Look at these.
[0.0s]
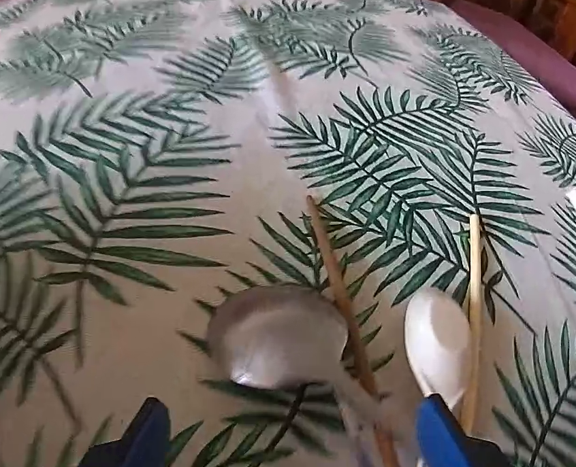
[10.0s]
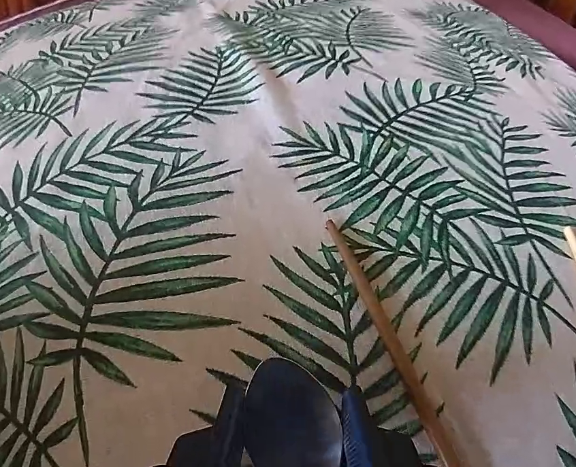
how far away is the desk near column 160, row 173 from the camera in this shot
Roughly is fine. 196 mm
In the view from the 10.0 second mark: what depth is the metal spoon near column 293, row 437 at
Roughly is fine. 112 mm
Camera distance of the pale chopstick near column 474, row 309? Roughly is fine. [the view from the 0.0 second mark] 177 mm
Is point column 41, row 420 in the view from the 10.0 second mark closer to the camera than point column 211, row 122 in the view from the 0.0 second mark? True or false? true
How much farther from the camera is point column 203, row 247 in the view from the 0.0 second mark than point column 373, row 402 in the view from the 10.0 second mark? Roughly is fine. 50 mm
